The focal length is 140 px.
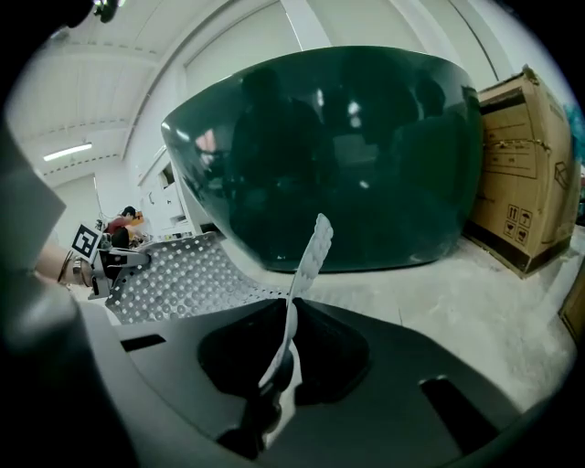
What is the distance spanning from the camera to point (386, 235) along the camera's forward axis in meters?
0.30

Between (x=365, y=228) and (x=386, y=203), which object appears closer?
(x=386, y=203)

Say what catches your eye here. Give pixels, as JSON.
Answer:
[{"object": "thin strip", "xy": [303, 274]}]

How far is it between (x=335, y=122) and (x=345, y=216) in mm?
192

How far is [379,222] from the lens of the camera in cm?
28.6

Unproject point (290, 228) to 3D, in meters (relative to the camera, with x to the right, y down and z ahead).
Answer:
(-0.007, -0.005, 0.355)

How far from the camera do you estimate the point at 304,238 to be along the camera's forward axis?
35.9 cm

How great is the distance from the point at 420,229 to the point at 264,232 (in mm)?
409

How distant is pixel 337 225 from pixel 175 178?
99.7cm

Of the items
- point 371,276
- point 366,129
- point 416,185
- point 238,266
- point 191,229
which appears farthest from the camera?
point 191,229

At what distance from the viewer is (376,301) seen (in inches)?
10.49

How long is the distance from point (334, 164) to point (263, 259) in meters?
0.35

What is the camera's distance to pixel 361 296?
293 mm

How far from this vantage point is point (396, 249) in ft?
1.02

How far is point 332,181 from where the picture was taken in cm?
26.6

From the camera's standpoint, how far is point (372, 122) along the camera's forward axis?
186mm

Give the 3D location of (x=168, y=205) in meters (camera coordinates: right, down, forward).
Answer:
(-0.919, -0.190, 0.806)

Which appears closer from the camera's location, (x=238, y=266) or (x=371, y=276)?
(x=371, y=276)
